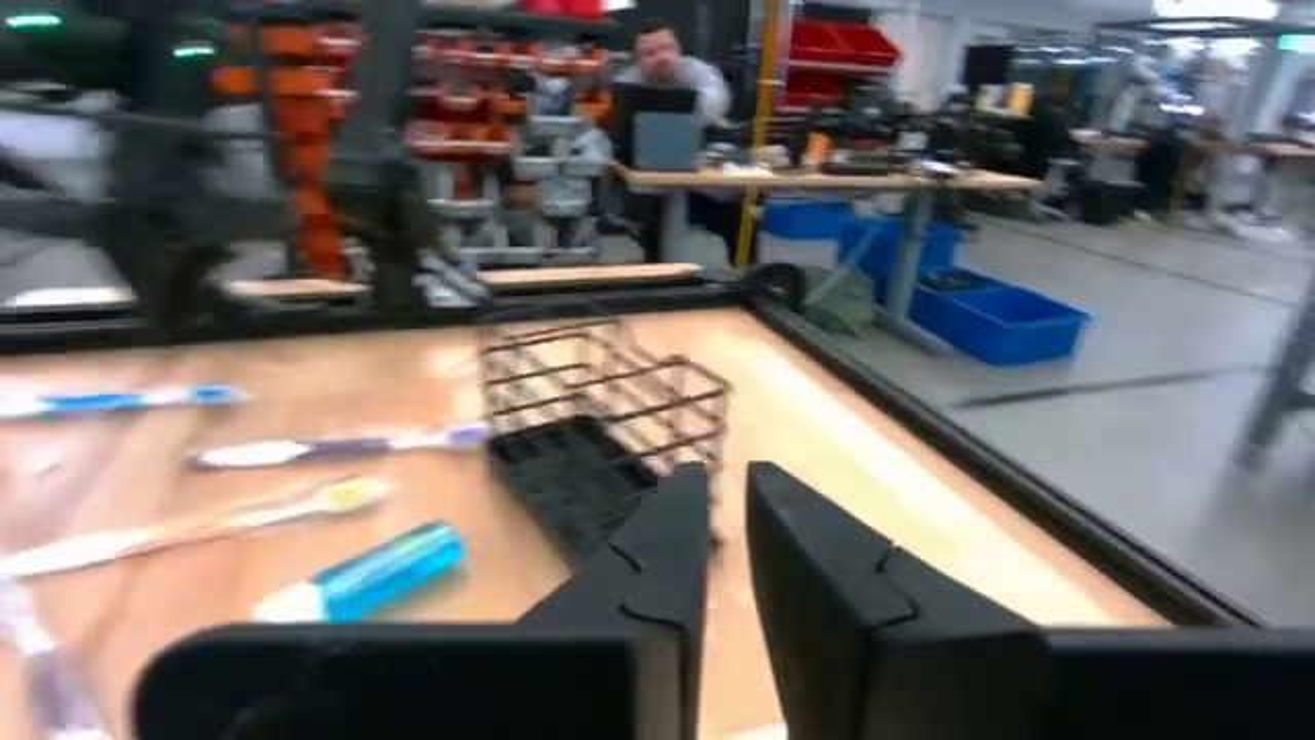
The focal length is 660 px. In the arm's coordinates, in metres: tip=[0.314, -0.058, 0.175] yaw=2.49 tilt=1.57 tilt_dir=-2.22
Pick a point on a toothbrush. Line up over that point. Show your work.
Toothbrush: at (455, 438)
Going straight down, the gripper lands: below the picture
Error right in the picture ≈ -0.149 m
Error up in the picture ≈ 0.316 m
Picture right, in the arm's axes = (cos(yaw), sin(yaw)) = (cos(2.49), sin(2.49)) = (-0.795, 0.606)
Picture up, in the arm's axes = (-sin(yaw), cos(yaw)) = (-0.606, -0.795)
Move = error right × picture right + error up × picture up = -0.149 × (-0.795, 0.606) + 0.316 × (-0.606, -0.795) = (-0.073, -0.342) m
New position = tip + move = (0.314, -0.058) + (-0.073, -0.342) = (0.241, -0.400) m
Length of the move = √((-0.073)² + (-0.342)²) = 0.350 m
Lined up before the move (within 0.02 m)? 0.350 ≥ 0.02, so no
